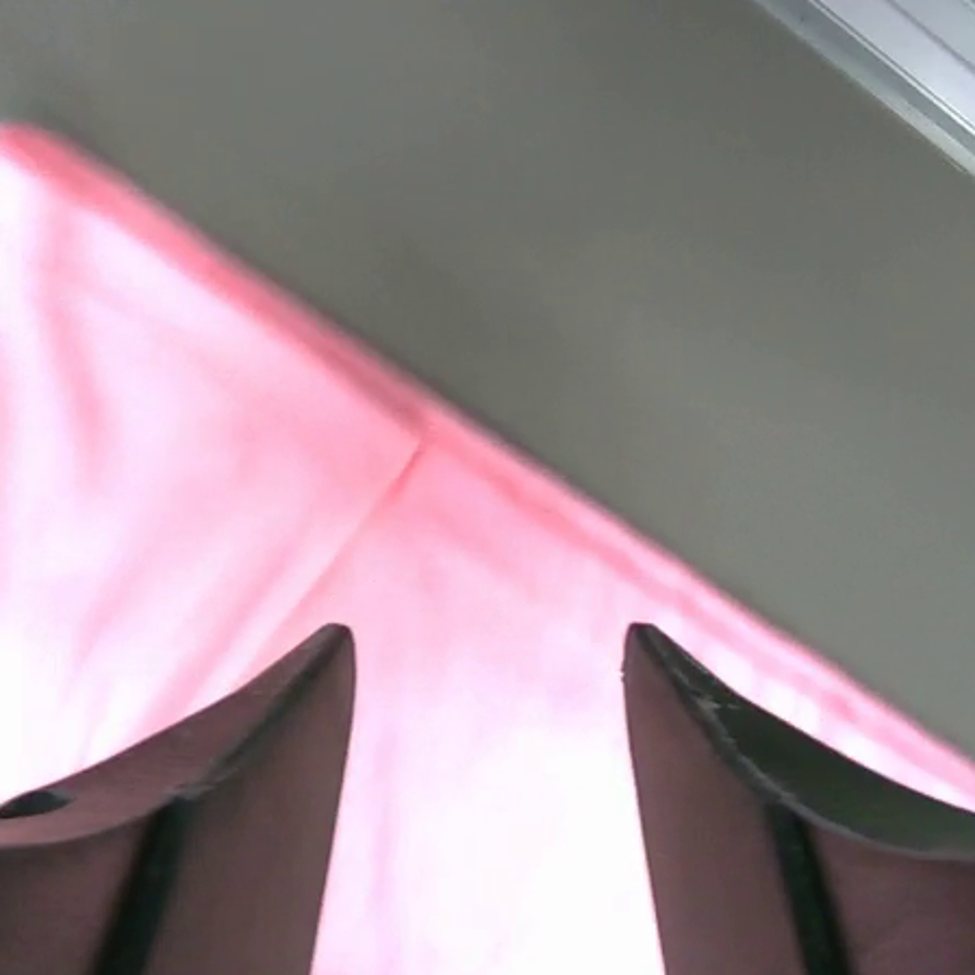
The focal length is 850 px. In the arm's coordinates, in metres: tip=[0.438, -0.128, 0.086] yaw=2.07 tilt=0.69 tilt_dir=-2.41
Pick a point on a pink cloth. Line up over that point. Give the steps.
Pink cloth: pixel (148, 478)
Where the gripper would land: (536, 550)
Error right in the picture ≈ -0.100 m
Error up in the picture ≈ 0.015 m
Picture right, in the arm's axes = (cos(yaw), sin(yaw)) = (cos(2.07), sin(2.07)) = (-0.479, 0.878)
Picture up, in the arm's axes = (-sin(yaw), cos(yaw)) = (-0.878, -0.479)
Move = error right × picture right + error up × picture up = -0.100 × (-0.479, 0.878) + 0.015 × (-0.878, -0.479) = (0.035, -0.095) m
Goal = tip + move = (0.438, -0.128) + (0.035, -0.095) = (0.473, -0.223) m
Distance to move = √(0.035² + (-0.095)²) = 0.101 m
Already lined up (within 0.02 m)? 0.101 ≥ 0.02, so no
